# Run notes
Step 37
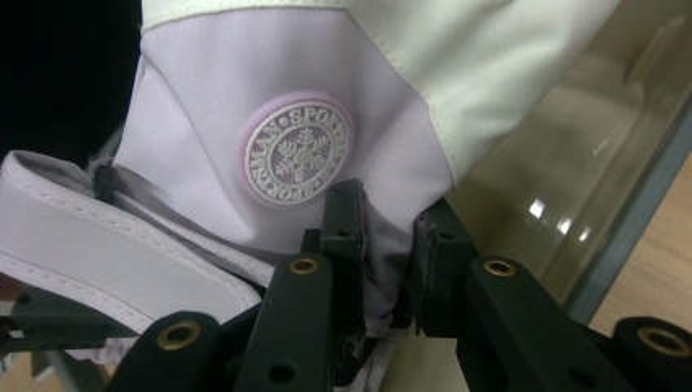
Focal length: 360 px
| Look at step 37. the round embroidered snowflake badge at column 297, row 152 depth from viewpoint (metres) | 0.082 |
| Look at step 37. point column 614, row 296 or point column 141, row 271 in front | point column 141, row 271 |
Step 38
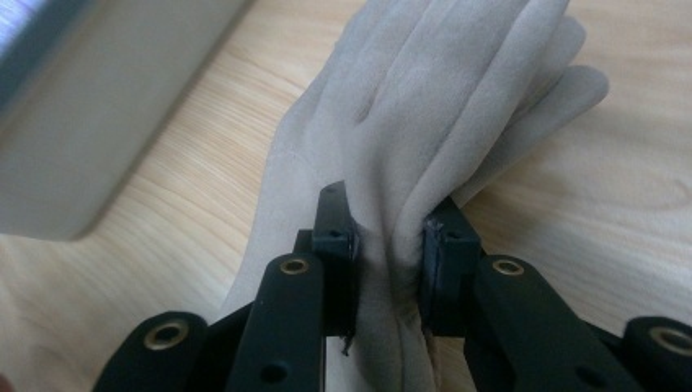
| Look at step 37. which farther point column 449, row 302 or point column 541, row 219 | point column 541, row 219 |
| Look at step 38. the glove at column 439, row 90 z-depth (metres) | 0.087 |
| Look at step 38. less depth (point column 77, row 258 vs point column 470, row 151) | point column 470, row 151 |
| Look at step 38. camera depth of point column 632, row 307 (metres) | 0.114 |
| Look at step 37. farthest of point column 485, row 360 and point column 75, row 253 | point column 75, row 253 |
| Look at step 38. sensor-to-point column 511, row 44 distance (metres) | 0.083 |
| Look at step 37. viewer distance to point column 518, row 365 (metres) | 0.051 |
